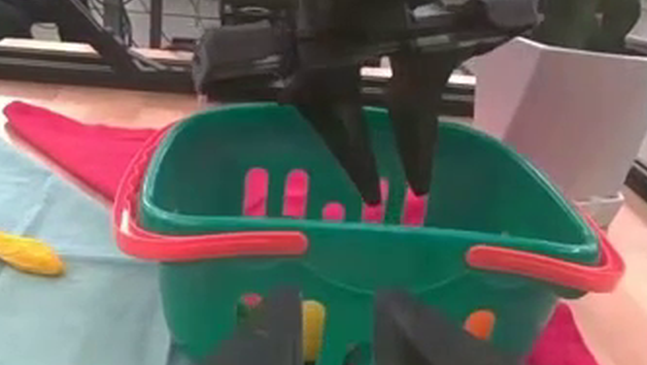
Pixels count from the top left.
> does point (572,311) sit closer to the lens than point (515,138) does
Yes or no?
Yes.
> Kindly provide the distance between point (492,59) and point (294,39). [centimetres]
Close to 24.1 cm.
> Let me know the depth of point (199,298). [centimetres]
Around 28.2 cm.
> Depth to point (539,216), please. [centimetres]
Depth: 35.4 cm.
> distance from camera to point (206,55), in centimetres?
Its depth is about 30.3 cm.
> Say which is more distant from the camera: point (492,59) or point (294,39).
It would be point (492,59).
> How far does point (199,298) sit from point (539,216), in centimetres?
Around 19.0 cm.
